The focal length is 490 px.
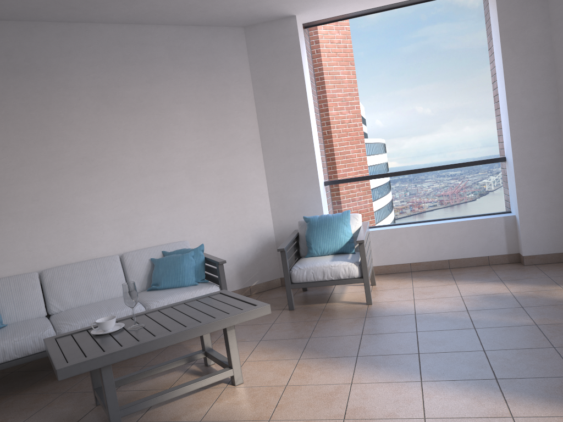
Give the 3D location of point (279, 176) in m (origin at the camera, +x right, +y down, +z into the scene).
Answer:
(-0.02, -0.39, 5.41)

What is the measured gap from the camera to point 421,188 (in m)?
5.40

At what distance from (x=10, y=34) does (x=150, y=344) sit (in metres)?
3.12

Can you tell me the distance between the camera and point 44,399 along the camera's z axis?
3.32m

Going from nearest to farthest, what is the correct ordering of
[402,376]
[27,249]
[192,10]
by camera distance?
[402,376], [27,249], [192,10]

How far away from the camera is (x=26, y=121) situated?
4.23 m

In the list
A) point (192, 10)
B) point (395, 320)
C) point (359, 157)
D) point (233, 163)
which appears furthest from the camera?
point (359, 157)

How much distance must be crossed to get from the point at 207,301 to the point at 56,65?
2617mm

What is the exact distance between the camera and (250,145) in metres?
5.35

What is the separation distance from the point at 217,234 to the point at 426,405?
3.08 m

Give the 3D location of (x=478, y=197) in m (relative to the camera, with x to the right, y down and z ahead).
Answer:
(2.13, -0.15, 5.27)

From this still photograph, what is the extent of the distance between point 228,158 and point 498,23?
9.82 feet

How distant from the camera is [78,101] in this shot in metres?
4.44

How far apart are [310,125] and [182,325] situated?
2973 millimetres

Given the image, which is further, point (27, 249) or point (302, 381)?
point (27, 249)

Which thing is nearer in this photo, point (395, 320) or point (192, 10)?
point (395, 320)

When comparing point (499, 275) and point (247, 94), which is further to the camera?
point (247, 94)

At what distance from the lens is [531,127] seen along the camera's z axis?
4.76 meters

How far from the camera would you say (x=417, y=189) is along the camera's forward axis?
5.41 metres

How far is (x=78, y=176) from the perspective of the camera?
175 inches

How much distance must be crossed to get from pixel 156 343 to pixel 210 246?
241 cm

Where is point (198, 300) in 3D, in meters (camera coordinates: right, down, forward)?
(-0.60, 0.64, 3.51)

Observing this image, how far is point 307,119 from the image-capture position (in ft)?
17.3
